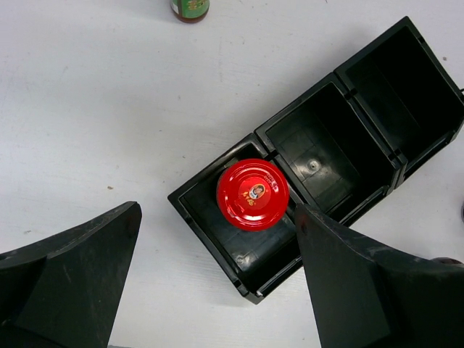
lateral gap to the red-lidded brown jar at (191, 11)	left by 4 cm
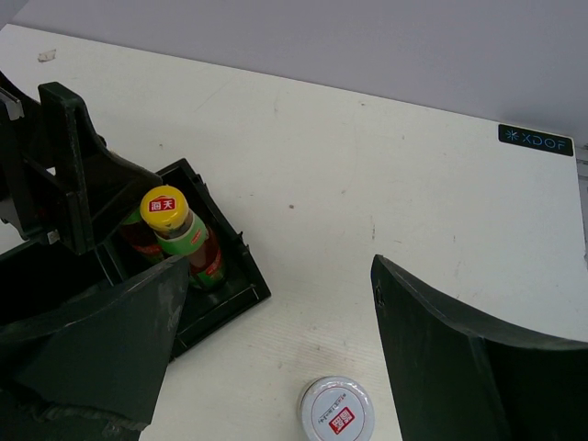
lateral gap to the bottle at (182, 234)	left by 8 cm
